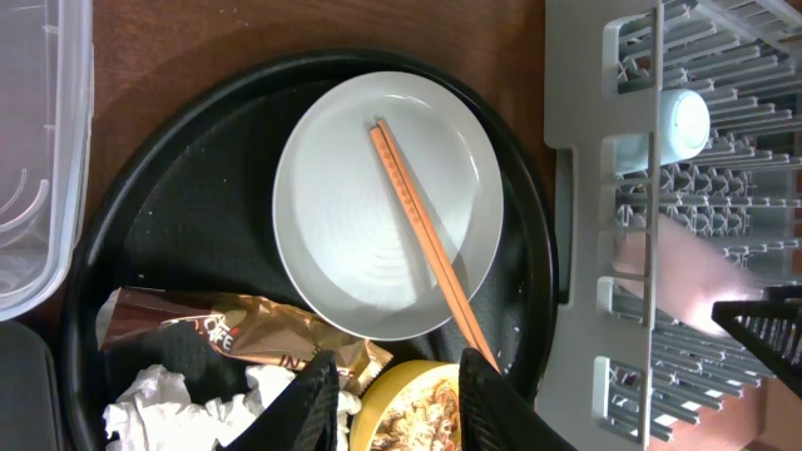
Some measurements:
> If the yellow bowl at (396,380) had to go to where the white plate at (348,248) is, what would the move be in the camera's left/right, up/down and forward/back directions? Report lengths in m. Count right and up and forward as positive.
-0.033, 0.088, 0.011
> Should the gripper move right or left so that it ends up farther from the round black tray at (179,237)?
right
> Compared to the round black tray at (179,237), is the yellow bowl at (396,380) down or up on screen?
down
